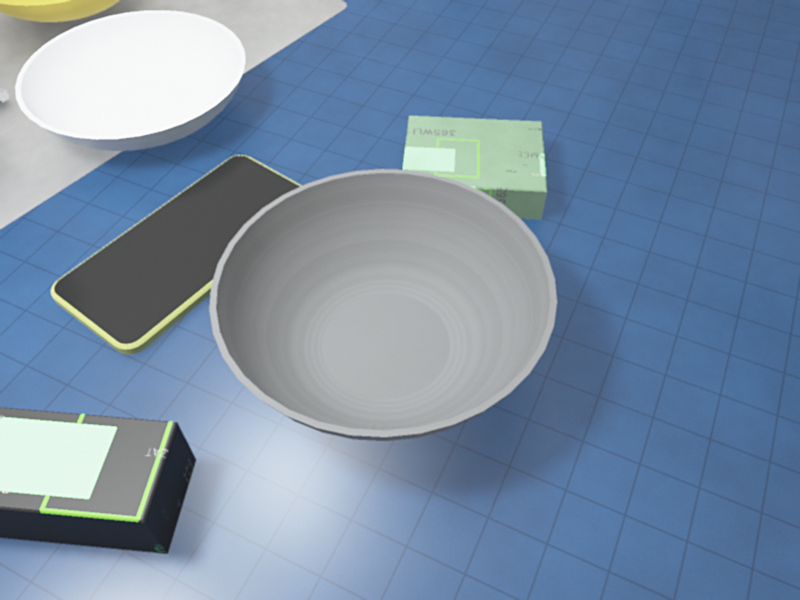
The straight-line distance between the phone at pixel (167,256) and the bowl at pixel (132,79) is 197 mm.
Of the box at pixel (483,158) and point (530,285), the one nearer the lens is point (530,285).
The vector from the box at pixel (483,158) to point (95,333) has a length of 250 mm.
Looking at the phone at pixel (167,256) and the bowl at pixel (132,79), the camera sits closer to the phone.
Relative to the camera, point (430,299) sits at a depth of 395 mm.
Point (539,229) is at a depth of 436 mm.
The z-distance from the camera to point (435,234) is 398 mm.
